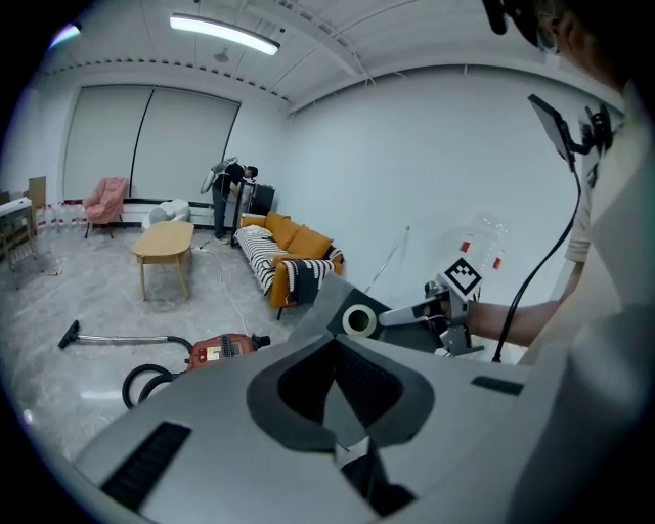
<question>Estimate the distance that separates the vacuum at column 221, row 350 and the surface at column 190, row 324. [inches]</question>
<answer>29.5 in</answer>
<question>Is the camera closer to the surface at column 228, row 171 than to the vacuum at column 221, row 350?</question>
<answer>no</answer>
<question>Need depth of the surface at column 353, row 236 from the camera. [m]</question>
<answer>1.517 m</answer>
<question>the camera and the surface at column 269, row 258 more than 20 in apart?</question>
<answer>yes</answer>
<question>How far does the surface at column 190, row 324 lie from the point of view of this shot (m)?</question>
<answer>0.892 m</answer>
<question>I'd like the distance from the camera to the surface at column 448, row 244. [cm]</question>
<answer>91.5 cm</answer>
